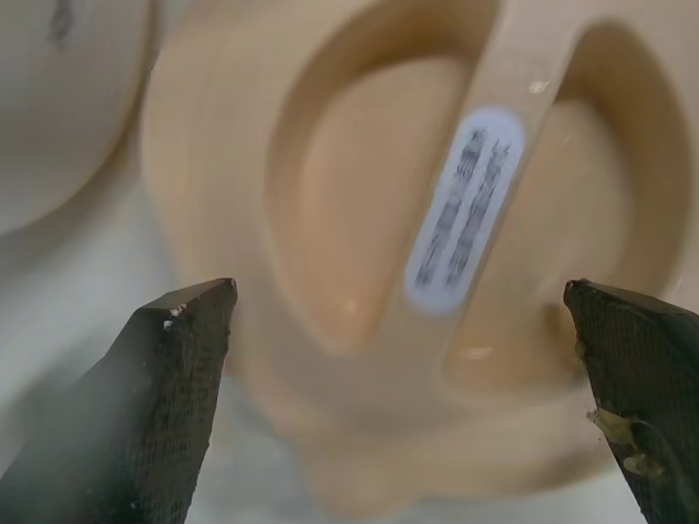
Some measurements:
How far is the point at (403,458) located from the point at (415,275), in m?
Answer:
0.041 meters
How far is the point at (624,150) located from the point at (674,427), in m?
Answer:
0.055 meters
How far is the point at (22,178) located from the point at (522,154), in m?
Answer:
0.119 meters
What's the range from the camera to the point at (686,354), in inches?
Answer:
2.7 inches
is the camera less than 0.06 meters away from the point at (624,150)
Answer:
No
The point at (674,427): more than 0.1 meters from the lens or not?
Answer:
No
